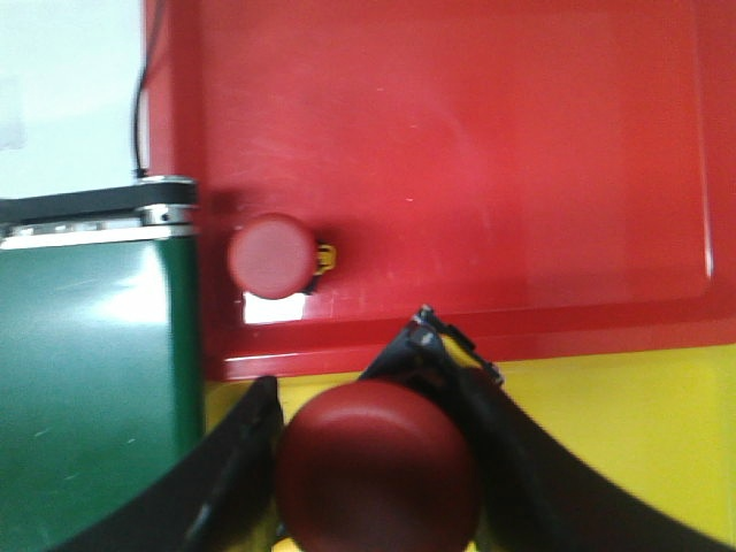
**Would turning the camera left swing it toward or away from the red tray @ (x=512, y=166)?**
Away from

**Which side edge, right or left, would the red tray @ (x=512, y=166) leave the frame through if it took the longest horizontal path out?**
Left

